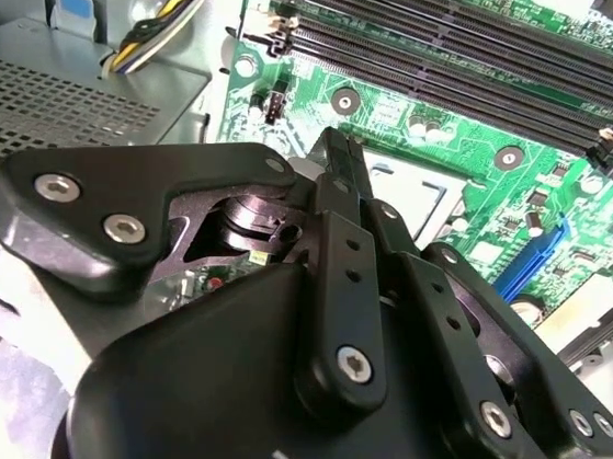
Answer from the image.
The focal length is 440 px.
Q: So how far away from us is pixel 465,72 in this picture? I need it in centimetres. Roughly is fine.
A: 17 centimetres
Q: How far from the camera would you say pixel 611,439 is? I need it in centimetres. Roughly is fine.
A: 9 centimetres
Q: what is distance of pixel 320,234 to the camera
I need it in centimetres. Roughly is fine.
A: 10 centimetres
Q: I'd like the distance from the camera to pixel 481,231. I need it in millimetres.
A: 217 millimetres
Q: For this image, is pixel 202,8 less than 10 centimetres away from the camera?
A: no
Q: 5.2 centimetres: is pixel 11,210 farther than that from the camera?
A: yes
